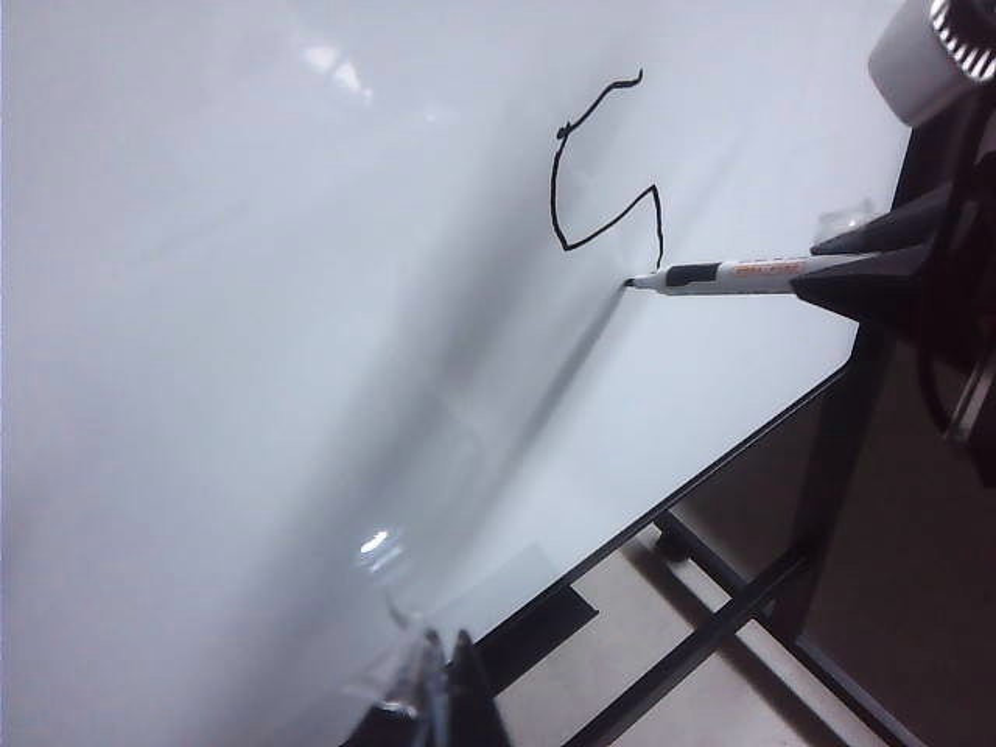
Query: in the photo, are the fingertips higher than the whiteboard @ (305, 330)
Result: No.
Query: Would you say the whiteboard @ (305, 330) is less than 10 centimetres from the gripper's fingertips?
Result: No.
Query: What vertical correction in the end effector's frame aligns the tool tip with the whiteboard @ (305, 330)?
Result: 3.5 centimetres down.
